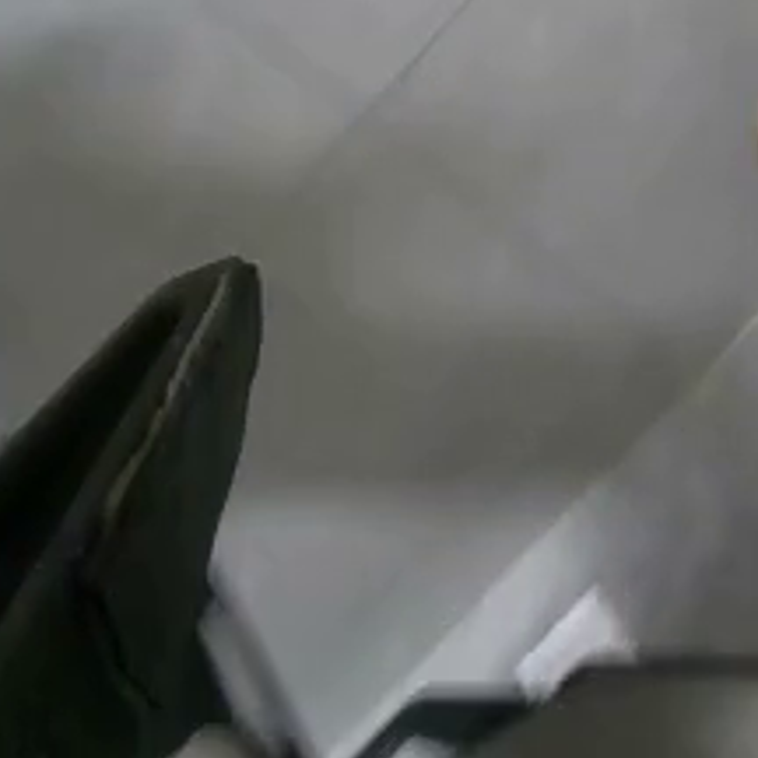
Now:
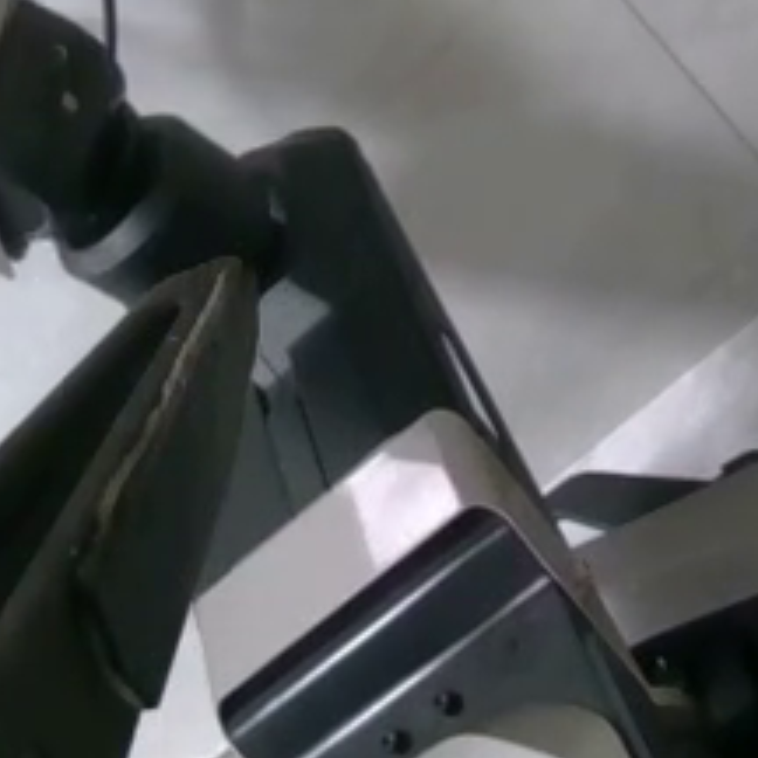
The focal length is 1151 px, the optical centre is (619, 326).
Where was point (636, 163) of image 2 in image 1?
[440, 354]
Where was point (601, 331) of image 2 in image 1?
[430, 519]
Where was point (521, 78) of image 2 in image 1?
[304, 292]
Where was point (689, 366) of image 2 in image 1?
[527, 545]
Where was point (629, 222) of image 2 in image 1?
[442, 412]
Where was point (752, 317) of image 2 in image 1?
[600, 474]
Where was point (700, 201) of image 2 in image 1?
[512, 381]
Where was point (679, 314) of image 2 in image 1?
[508, 491]
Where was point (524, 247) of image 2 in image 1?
[335, 451]
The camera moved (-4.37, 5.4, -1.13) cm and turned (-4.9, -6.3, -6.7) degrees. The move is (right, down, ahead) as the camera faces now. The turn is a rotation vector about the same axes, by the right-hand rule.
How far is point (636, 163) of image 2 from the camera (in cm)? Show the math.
In image 1: (440, 354)
Lens distortion: small
With the camera's turn undone = (440, 354) rotated by (4.9, 6.3, 6.7) degrees = (571, 242)
Shift in y = 242 - 163 = 79 px
Pixels from centre = 242 - 326 = -84 px
Depth = (focal length * move down - pixels from centre * move ahead) / shift = (1151 * 5.4 - (-84) * (-1.13)) / 79 = (6215.4 - 94.92) / 79 = 6120.48 / 79 = 77.5 cm
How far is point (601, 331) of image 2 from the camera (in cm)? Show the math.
In image 1: (430, 519)
Lens distortion: small
With the camera's turn undone = (430, 519) rotated by (4.9, 6.3, 6.7) degrees = (544, 402)
Shift in y = 402 - 331 = 71 px
Pixels from centre = 402 - 326 = 76 px
Depth = (focal length * move down - pixels from centre * move ahead) / shift = (1151 * 5.4 - 76 * (-1.13)) / 71 = (6215.4 - (-85.88)) / 71 = 6301.28 / 71 = 88.8 cm
